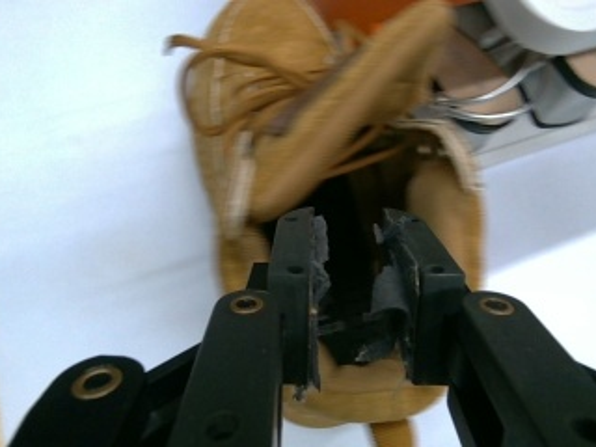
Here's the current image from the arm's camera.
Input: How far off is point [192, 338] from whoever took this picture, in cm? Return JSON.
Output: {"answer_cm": 25.8}
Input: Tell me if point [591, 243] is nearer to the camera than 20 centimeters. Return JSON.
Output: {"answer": false}
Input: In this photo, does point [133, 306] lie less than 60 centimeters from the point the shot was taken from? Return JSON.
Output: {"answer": true}
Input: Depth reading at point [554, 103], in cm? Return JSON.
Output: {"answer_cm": 29.7}
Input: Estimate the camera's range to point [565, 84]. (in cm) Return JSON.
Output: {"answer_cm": 28.1}
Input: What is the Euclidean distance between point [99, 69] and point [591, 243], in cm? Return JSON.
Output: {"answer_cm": 39.5}
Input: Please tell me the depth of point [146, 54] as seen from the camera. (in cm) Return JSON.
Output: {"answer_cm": 30.5}
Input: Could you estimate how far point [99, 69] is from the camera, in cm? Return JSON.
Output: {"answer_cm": 29.8}
